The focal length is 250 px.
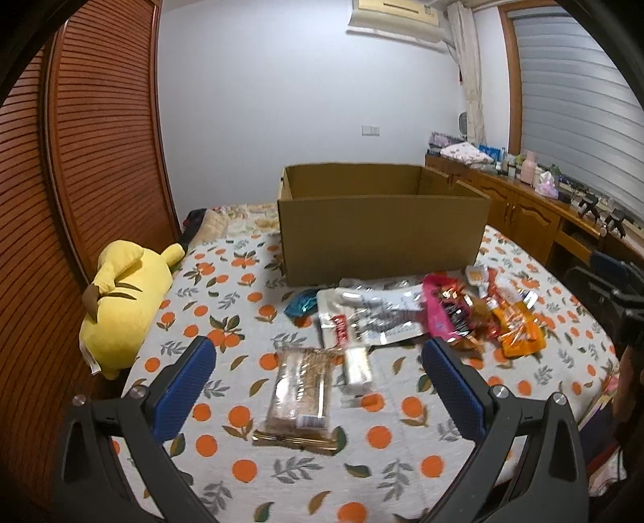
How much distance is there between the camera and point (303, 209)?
0.273 m

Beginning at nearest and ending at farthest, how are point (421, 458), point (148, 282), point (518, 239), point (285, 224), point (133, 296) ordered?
point (421, 458)
point (285, 224)
point (133, 296)
point (148, 282)
point (518, 239)

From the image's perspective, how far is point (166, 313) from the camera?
285 mm

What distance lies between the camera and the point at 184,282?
34.5 cm

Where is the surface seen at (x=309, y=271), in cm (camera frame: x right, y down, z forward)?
(-1.5, 0.5, 32.2)

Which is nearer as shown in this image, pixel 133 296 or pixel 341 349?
pixel 341 349

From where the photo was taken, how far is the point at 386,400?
0.189 m

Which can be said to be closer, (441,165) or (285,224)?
(285,224)

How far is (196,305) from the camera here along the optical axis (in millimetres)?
302

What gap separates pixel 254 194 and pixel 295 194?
1779 mm

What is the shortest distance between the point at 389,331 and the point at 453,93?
2.682 meters

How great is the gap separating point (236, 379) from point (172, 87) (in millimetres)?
2351

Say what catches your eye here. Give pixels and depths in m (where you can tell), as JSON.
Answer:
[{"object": "orange pouch", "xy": [518, 330], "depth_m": 0.220}, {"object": "open cardboard box", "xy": [382, 237], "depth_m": 0.305}, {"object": "small white packet", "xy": [356, 363], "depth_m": 0.212}, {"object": "clear-wrapped brown cake bar", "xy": [300, 391]}, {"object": "teal wrapper", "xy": [302, 304], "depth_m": 0.283}, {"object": "yellow plush toy", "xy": [120, 297], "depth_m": 0.382}]

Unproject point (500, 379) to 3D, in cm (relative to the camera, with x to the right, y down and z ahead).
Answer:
(18.5, 11.6, 18.5)

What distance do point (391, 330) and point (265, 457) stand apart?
6.84 inches

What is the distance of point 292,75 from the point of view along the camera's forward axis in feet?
5.188

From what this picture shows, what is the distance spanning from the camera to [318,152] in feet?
6.551

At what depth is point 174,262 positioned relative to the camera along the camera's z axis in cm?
69.0
